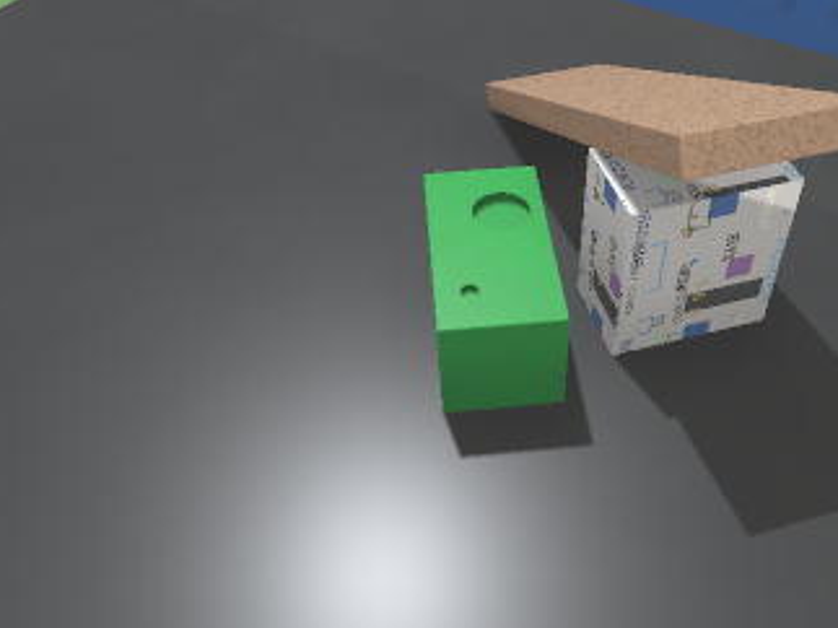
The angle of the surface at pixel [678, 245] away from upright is 0°.
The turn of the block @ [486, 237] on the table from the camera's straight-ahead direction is 1°.
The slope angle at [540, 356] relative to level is 90°.
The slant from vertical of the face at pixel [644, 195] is 89°.
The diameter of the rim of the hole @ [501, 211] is 0.025 metres.
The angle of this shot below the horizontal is 47°.
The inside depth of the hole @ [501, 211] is 0.005 metres.
